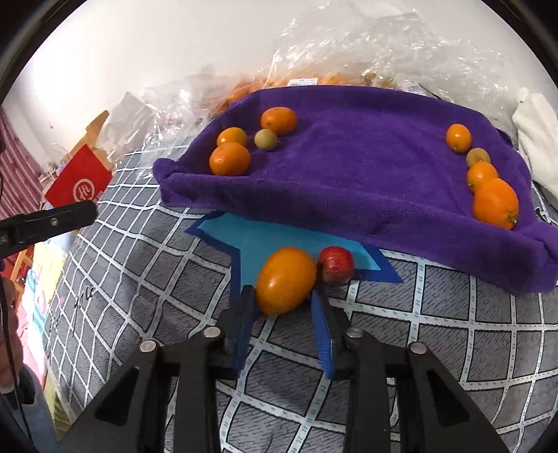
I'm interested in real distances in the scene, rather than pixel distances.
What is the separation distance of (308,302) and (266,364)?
0.04 m

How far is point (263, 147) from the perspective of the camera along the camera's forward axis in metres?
0.21

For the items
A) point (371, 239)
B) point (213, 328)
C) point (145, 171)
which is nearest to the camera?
point (213, 328)

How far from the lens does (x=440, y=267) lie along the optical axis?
11.2cm

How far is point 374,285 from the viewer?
0.395ft

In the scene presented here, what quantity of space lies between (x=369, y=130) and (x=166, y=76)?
57.4 cm

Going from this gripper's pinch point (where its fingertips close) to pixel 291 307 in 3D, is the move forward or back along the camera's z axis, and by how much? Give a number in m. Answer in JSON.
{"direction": "back", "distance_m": 0.018}

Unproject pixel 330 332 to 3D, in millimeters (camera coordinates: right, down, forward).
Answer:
(19, 38, 79)

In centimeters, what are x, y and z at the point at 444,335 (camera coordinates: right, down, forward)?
(9.4, 5.7, 8.9)

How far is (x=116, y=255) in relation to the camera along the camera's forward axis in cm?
19.2

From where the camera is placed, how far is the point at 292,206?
14.0cm

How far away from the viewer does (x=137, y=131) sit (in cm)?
41.6

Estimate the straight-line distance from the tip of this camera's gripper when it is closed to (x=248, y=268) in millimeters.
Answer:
35

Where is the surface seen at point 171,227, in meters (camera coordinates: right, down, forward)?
(-0.111, -0.010, 0.193)

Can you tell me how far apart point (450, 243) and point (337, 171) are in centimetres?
11.0

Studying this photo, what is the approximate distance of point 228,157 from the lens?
0.18 m

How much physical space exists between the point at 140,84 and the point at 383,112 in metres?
0.70

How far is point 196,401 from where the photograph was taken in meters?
0.04

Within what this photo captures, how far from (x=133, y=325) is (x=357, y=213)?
0.19 meters

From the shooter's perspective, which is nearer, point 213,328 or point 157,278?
point 213,328

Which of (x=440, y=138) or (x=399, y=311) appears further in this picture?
(x=440, y=138)

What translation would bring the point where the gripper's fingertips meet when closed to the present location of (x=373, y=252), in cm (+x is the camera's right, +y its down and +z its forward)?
(5.8, -2.7, 0.2)

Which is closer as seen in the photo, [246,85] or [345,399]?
[345,399]

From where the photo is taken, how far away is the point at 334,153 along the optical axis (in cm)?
18.9

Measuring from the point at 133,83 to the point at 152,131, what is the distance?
0.42 metres

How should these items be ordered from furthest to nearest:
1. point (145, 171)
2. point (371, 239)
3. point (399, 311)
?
point (145, 171) > point (371, 239) > point (399, 311)

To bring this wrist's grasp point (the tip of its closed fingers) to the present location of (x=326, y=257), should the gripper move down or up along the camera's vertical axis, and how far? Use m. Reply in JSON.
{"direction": "up", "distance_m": 0.025}
